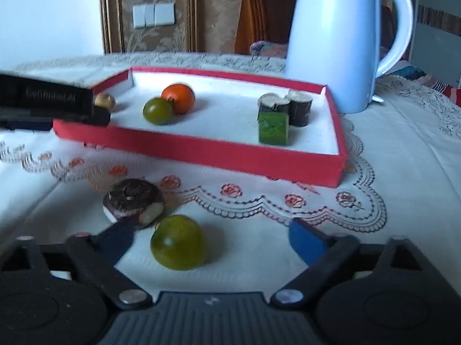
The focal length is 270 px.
Which side of the white electric kettle, left or right in the camera view, faces away from the green round fruit at (178,241)? Format: JSON
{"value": "right"}
If a push sent the green round fruit at (178,241) sliding toward the white electric kettle, which direction would it head from the camera's viewpoint, right or left? Format: JSON
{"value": "right"}
If the green round fruit at (178,241) were moved to exactly where the white electric kettle is, would it look smaller in the photo? Format: JSON
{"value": "yes"}
If a background remover erased everything farther away than the nearer of the green round fruit at (178,241) and the white electric kettle, would the green round fruit at (178,241) survive? Format: JSON
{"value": "yes"}
With scissors working up from the picture's bottom, which of the white electric kettle or the green round fruit at (178,241) do they reach first? Format: JSON
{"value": "the green round fruit"}
